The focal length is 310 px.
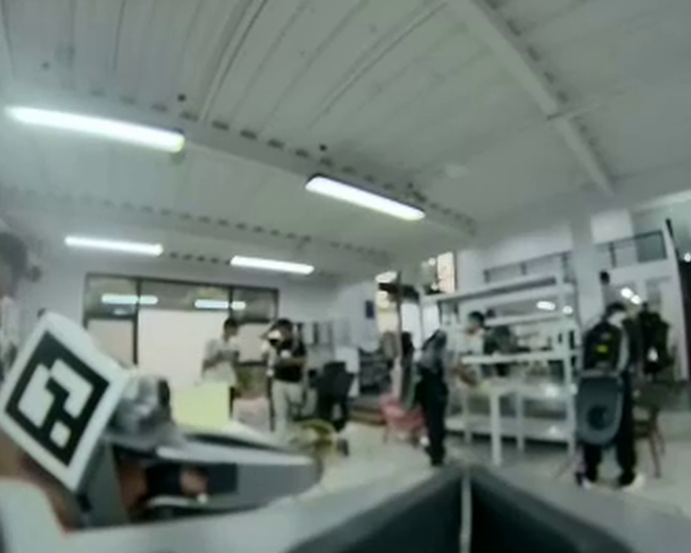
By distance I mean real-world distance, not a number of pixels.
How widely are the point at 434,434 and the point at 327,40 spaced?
292.8cm

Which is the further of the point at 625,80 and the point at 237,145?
the point at 237,145

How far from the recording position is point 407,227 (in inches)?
170.59

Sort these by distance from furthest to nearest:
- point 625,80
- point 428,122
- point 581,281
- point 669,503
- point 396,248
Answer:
point 396,248 > point 581,281 > point 428,122 > point 625,80 > point 669,503

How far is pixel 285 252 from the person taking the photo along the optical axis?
4814 mm

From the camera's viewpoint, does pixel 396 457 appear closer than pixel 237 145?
No

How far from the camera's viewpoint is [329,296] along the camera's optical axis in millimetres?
5455

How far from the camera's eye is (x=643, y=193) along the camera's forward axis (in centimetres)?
220.4

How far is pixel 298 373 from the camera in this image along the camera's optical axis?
3.77 meters

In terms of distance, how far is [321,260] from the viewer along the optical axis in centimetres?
493.2

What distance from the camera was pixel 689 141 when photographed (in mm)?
1584

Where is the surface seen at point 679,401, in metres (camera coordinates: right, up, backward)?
(3.437, -1.312, -1.886)

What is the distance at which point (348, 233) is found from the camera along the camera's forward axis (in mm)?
4635

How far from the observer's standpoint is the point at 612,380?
1363mm

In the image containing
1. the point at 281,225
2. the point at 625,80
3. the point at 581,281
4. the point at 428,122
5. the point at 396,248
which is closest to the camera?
the point at 625,80

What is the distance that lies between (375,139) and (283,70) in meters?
0.93

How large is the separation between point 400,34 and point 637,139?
2.17m

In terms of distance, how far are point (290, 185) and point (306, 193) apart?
24.0 cm

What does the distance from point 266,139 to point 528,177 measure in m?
2.48

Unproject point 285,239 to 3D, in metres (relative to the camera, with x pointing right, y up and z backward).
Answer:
(-0.860, 0.524, -4.768)

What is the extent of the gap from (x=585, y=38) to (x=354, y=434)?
479.9cm

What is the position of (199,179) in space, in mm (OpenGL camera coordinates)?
(-1487, 966, -3273)

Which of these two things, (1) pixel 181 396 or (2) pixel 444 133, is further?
(2) pixel 444 133
